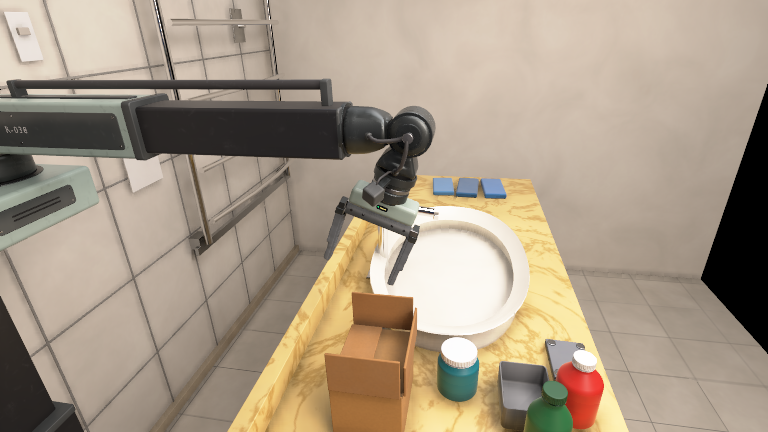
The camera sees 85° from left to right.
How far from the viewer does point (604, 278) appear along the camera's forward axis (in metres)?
2.87

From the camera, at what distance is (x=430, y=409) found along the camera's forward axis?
89.1 cm

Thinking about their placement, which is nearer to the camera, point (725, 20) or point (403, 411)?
point (403, 411)

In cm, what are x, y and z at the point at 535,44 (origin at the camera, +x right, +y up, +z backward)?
(88.1, 99.7, -243.2)

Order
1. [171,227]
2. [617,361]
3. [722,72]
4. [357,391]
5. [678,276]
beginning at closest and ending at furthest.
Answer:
[357,391], [171,227], [617,361], [722,72], [678,276]

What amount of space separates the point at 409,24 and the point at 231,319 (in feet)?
6.68

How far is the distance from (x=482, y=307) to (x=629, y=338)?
1.63m

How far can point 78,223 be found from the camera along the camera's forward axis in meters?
1.42

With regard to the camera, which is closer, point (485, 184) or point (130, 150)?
point (130, 150)

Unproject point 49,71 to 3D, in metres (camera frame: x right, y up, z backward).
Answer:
(-1.031, 0.445, -1.289)

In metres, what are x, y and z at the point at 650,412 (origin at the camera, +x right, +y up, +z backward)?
(1.204, -0.888, -1.889)

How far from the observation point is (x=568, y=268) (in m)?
2.98

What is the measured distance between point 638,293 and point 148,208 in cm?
284.8

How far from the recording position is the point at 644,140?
8.330ft

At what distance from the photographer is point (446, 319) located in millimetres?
1141

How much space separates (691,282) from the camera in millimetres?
2804

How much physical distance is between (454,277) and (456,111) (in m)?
1.61

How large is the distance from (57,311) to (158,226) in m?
0.52

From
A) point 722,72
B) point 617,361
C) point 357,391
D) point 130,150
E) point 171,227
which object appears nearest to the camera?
point 130,150

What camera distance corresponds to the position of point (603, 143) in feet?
8.49

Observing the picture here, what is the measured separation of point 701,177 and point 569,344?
2208 millimetres

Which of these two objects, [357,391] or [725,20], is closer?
[357,391]

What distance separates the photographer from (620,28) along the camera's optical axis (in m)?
2.32
